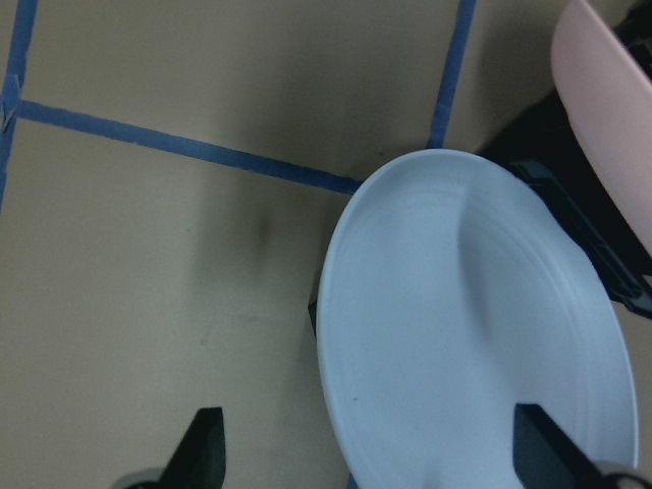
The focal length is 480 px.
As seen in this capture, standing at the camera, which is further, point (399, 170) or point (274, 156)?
point (274, 156)

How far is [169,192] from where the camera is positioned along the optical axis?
0.870 ft

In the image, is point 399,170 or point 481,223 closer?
point 399,170

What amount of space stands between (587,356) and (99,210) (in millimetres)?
289

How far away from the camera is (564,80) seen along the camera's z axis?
0.187 metres

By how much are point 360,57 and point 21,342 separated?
24.7cm

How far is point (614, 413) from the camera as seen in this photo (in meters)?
0.269

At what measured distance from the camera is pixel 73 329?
0.873 ft

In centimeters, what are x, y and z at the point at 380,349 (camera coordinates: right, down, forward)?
(2.5, 5.7, 25.6)

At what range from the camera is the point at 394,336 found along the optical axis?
0.850ft

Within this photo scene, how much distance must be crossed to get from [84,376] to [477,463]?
0.228 meters

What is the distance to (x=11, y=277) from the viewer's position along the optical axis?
26.0 cm

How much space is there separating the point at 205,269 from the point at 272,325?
0.051 m

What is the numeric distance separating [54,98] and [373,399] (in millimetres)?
234

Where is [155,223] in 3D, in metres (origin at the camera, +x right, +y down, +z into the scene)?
(-0.100, -0.011, 0.266)

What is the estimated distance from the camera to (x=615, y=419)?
0.268 metres

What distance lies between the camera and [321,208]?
0.281 m

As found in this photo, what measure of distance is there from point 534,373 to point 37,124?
12.30 inches

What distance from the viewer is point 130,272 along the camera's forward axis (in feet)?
0.878

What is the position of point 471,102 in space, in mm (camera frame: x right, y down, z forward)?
(83, -85, 289)
